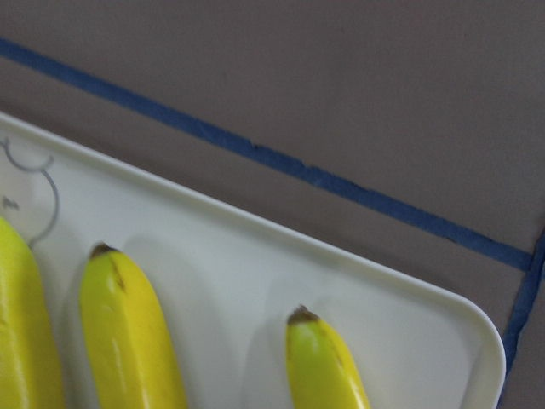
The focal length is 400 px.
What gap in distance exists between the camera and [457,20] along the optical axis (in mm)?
220

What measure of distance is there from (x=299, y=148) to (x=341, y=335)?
10.3 cm

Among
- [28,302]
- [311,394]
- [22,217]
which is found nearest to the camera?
[311,394]

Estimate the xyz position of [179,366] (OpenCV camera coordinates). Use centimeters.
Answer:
(-5.0, 8.6, 21.2)

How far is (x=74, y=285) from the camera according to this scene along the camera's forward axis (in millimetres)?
219

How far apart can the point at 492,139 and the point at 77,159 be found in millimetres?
230

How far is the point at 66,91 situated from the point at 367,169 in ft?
0.580

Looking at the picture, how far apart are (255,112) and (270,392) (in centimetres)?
15.1

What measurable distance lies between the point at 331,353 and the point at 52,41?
0.759 feet

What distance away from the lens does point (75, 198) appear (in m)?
0.222

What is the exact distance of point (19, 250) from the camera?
0.670ft

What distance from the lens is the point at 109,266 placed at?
7.51 inches

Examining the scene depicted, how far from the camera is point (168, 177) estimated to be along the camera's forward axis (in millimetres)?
221

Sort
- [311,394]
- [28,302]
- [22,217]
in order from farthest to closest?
[22,217]
[28,302]
[311,394]

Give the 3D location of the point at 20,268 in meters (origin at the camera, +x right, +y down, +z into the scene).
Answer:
(-0.129, 0.032, 0.201)

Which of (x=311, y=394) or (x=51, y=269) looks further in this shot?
(x=51, y=269)

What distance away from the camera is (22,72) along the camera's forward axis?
0.230 meters

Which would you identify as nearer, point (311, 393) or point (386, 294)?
point (311, 393)

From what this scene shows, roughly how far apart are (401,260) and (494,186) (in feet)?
0.210

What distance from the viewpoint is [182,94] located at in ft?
0.737

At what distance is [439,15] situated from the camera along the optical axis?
221 mm

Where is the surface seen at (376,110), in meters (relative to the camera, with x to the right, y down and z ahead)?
(0.057, -0.053, 0.219)
